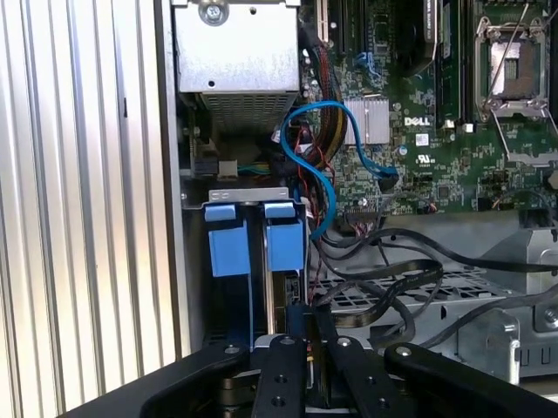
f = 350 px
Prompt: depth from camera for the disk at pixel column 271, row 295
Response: 20 cm

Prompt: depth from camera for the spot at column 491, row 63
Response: 34 cm

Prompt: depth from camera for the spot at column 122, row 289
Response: 34 cm

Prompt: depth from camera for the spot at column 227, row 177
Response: 24 cm

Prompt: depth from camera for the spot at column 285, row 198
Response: 19 cm

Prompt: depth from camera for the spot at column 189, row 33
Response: 17 cm

